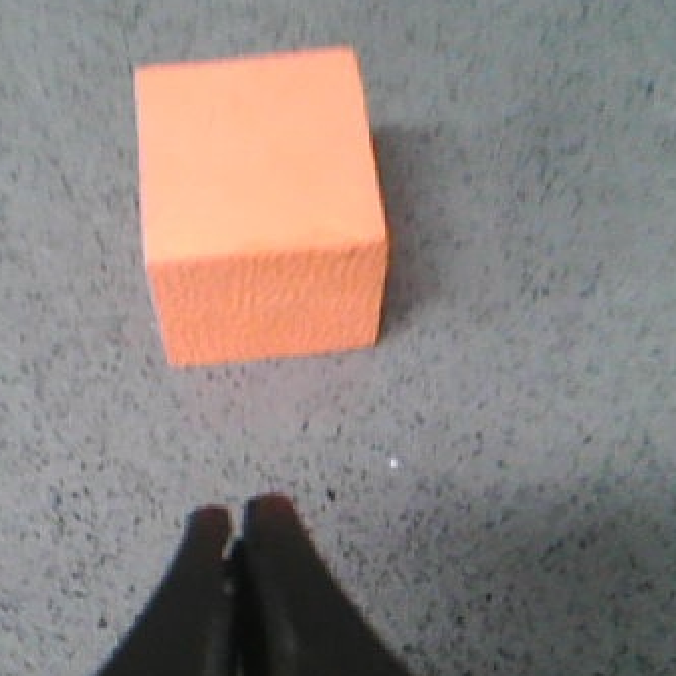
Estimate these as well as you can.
Q: Could you estimate how far the orange block at (259,204) is from the camera in cm?
A: 24.1 cm.
